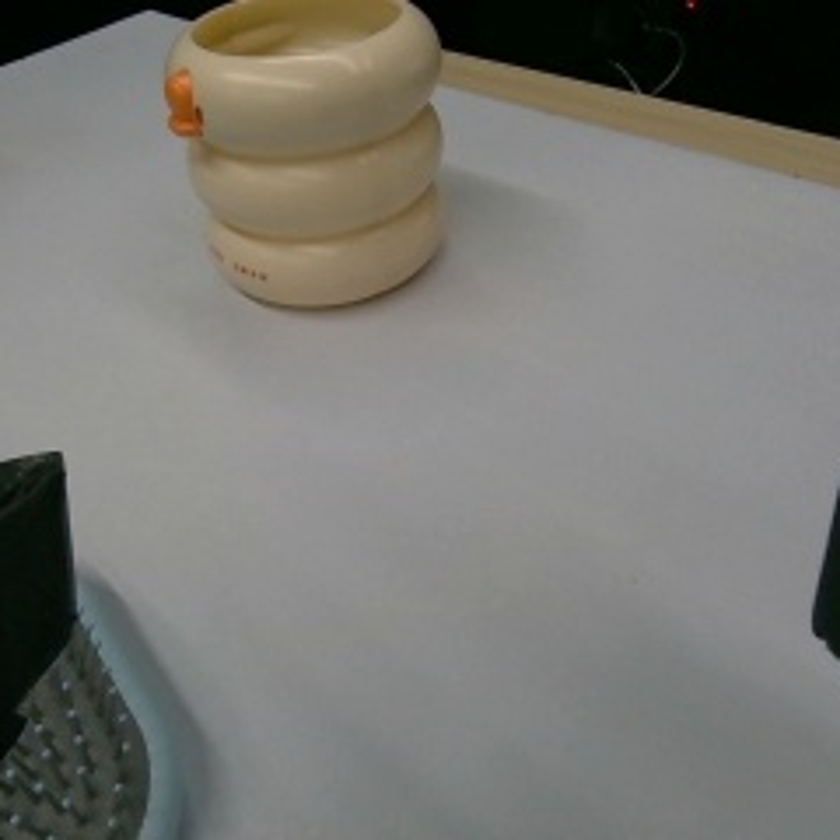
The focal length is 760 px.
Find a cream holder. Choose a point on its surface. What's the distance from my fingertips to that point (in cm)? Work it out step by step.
Where the fingertips would meet: at (426, 479), depth ≈ 11.2 cm
Cream holder: at (302, 78), depth ≈ 24.6 cm
Forward = object depth - fingertip depth = 24.6 - 11.2 = 13.4 cm
Right of the fingertips ≈ -2.9 cm
Down from the fingertips ≈ -12.0 cm
Total distance = sqrt(forward^2 + right^2 + down^2) = sqrt(13.4^2 + (-2.9)^2 + (-12.0)^2) = 18.2 cm
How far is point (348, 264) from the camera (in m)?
0.29
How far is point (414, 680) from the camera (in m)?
0.19
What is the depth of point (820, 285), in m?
0.29
